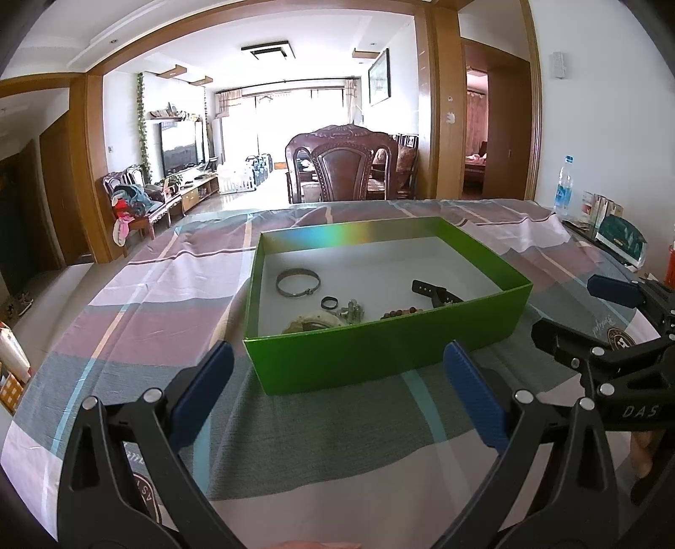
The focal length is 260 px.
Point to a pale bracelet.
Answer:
[312, 324]

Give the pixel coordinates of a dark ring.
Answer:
[329, 302]

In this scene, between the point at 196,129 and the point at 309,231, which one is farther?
the point at 196,129

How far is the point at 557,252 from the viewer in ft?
1.416

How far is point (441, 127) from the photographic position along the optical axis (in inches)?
73.76

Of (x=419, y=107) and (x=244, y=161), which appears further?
(x=244, y=161)

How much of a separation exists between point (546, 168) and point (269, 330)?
1292 millimetres

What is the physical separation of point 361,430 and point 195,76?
5.392 metres

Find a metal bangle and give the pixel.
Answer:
(298, 282)

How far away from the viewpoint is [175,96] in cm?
307.0

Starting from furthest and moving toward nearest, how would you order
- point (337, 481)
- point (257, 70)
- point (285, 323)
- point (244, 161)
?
1. point (244, 161)
2. point (257, 70)
3. point (285, 323)
4. point (337, 481)

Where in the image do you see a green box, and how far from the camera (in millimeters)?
(379, 359), 202 millimeters

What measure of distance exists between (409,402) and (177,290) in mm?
360

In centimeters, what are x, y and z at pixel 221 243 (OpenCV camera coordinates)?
(-24.1, -5.3, 49.9)

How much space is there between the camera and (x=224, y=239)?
517 millimetres

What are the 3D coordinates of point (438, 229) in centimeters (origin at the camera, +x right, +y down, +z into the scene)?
(15.9, -6.2, 38.8)

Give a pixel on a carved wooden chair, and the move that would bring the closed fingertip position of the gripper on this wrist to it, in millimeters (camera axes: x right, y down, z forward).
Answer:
(343, 169), offset (23, -427, 844)

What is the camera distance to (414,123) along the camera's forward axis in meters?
2.444

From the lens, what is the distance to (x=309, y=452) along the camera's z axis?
6.22 inches

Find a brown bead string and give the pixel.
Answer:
(400, 313)

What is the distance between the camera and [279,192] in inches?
158.75

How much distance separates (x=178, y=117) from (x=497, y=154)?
4.898m

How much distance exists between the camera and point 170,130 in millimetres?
3145
